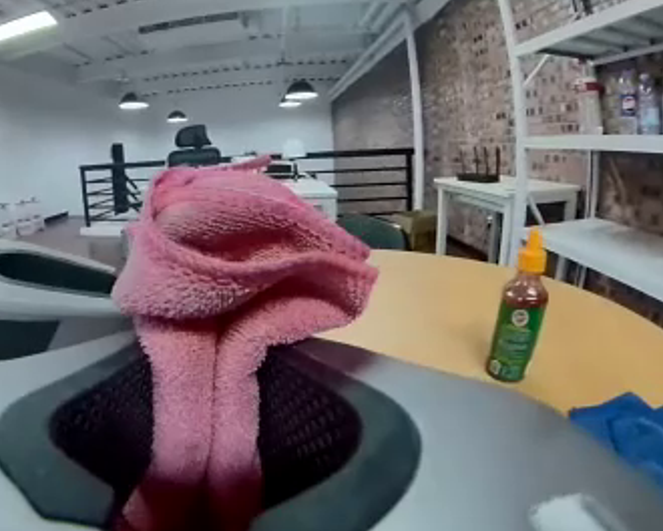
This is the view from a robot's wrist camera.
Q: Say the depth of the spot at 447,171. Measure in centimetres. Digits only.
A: 315.6
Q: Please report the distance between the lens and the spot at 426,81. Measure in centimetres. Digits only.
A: 309.6
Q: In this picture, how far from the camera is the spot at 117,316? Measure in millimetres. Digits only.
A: 112
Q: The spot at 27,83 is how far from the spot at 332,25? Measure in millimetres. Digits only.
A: 4835
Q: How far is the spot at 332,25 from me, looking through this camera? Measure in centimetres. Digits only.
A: 350.0
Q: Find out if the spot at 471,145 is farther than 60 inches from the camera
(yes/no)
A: yes
